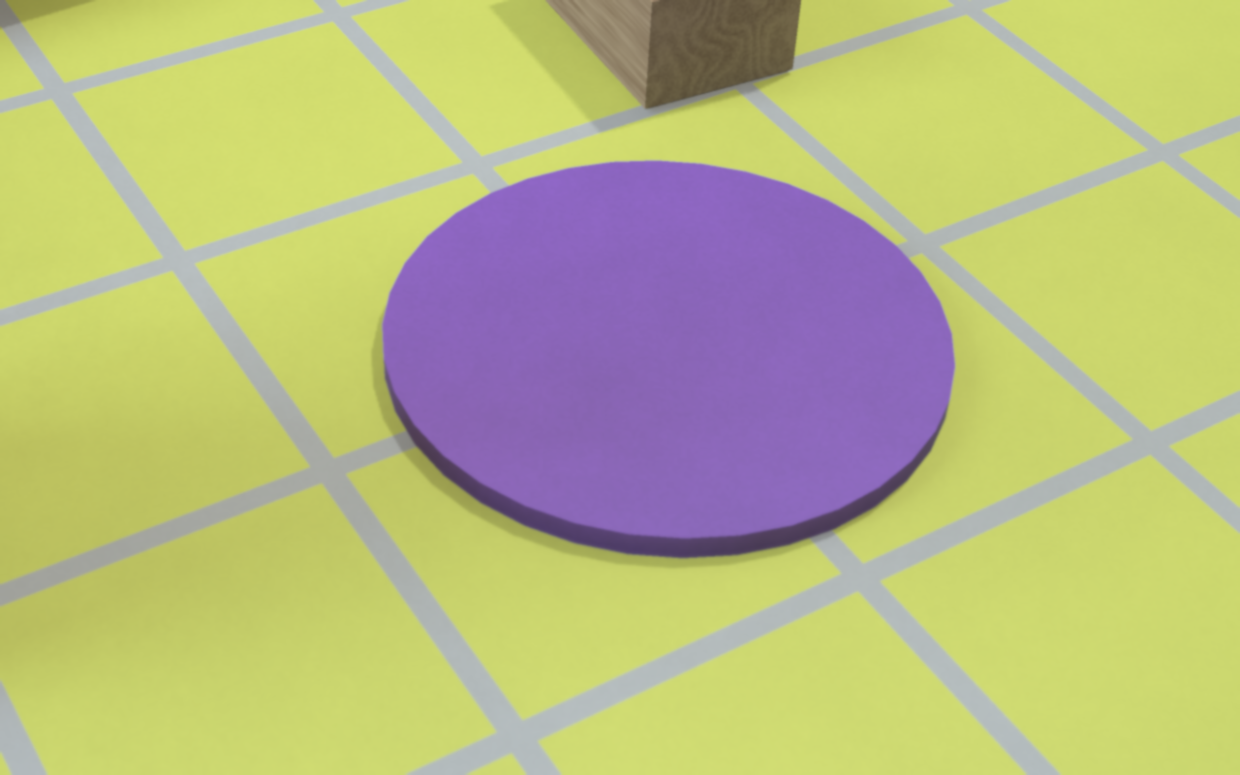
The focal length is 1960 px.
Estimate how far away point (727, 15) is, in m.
0.34
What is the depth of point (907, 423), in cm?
28.0
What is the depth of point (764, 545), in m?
0.27
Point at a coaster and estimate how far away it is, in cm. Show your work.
Location: (667, 358)
Endpoints: (383, 338), (953, 380)
Size in pixels = √((953 − 383)² + (380 − 338)²) = 572 px
Actual size ≈ 8.4 cm
Depth = focal length × actual size / size in pixels = 1960 × 8.4 / 572 = 28.8 cm
